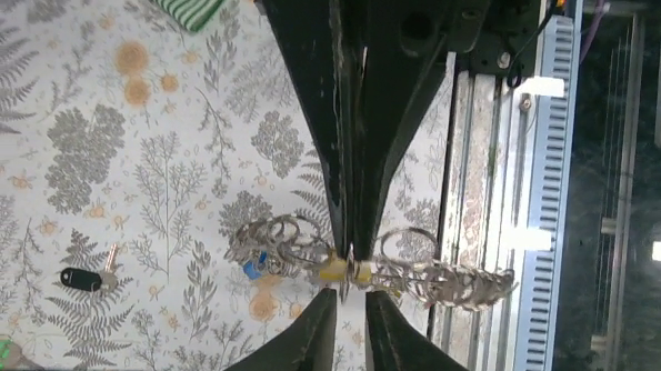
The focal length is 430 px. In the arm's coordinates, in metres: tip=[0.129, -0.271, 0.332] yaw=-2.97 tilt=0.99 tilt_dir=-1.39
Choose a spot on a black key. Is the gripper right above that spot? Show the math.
Black key: pixel (83, 279)
Going straight down, the gripper lands at: (356, 294)
Error right in the image ≈ -0.302 m
Error up in the image ≈ 0.016 m
Image right, in the arm's axes = (cos(yaw), sin(yaw)) = (cos(-2.97), sin(-2.97)) = (-0.985, -0.171)
Image up, in the arm's axes = (-sin(yaw), cos(yaw)) = (0.171, -0.985)
Move = error right × image right + error up × image up = -0.302 × (-0.985, -0.171) + 0.016 × (0.171, -0.985) = (0.300, 0.036) m
New position = tip + move = (0.129, -0.271) + (0.300, 0.036) = (0.429, -0.235) m
Length of the move = √(0.300² + 0.036²) = 0.302 m
Lined up (within 0.02 m)? 0.302 ≥ 0.02, so no
